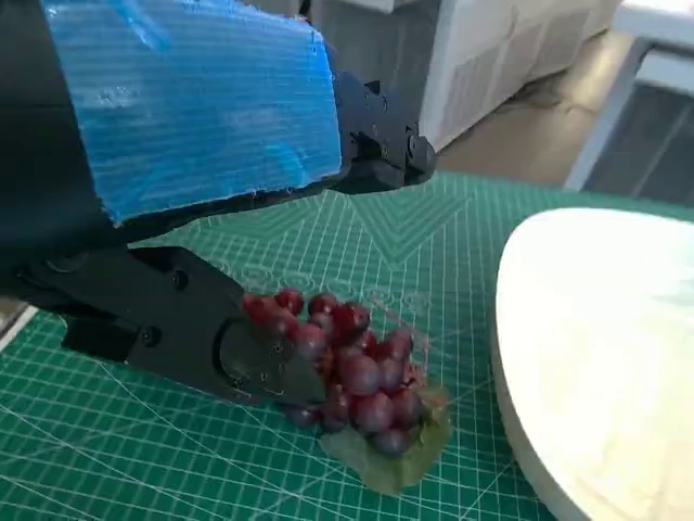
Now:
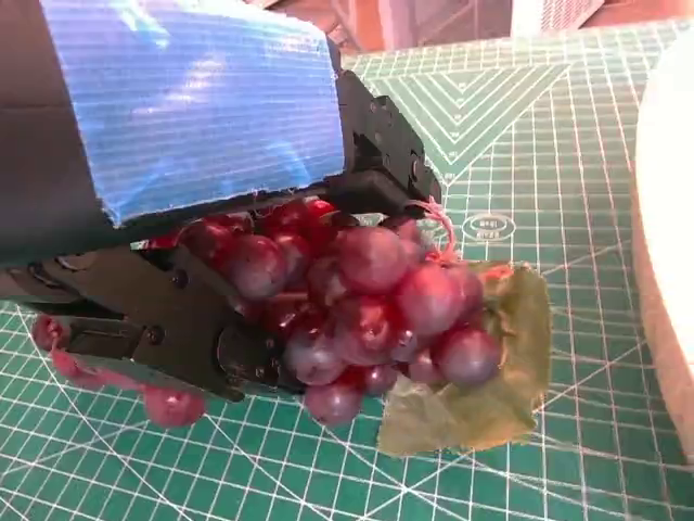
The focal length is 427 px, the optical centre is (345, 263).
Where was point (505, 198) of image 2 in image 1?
[426, 284]
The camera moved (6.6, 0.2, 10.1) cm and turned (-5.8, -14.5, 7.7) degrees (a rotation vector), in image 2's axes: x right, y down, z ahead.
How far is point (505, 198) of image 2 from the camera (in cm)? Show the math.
Match in image 1: (426, 284)
Lens distortion: small
Without the rotation = (426, 284) rotated by (5.8, 14.5, -7.7) degrees = (546, 221)
Parallax in x = 546 - 505 = 41 px
Pixels from centre = 546 - 345 = 201 px
Depth = (focal length * move right - pixels from centre * move ahead) / parallax = (427 * 6.6 - 201 * 10.1) / 41 = (2818.2 - 2030.1) / 41 = 788.1 / 41 = 19.2 cm
